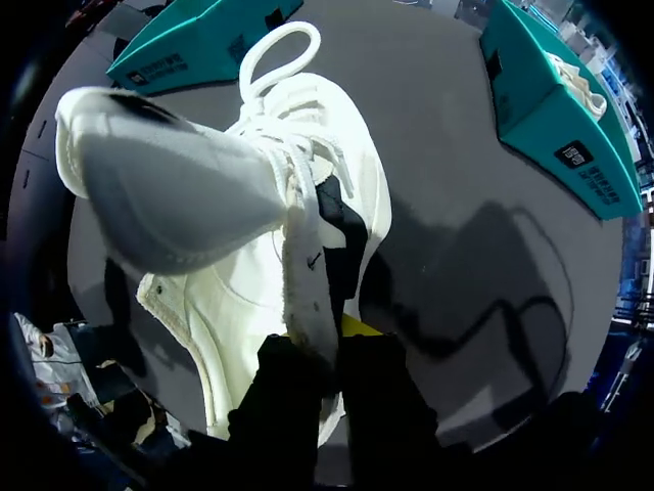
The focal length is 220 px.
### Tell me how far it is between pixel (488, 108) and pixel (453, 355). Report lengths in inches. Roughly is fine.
13 inches.

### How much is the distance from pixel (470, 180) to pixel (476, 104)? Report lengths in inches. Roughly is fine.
5 inches.

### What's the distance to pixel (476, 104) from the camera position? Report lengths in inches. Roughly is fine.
9 inches.

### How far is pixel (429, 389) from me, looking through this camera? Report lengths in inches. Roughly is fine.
8 inches.

